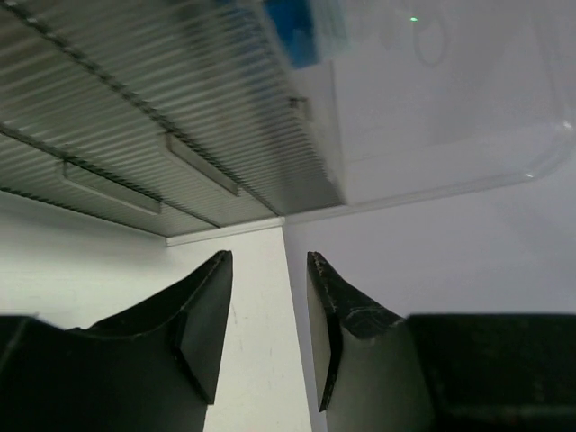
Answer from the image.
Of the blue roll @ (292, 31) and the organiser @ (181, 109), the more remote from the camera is the blue roll.
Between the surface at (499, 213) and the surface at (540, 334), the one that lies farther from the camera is the surface at (499, 213).
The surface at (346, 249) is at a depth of 718 mm.
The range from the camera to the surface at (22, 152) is 145 mm.
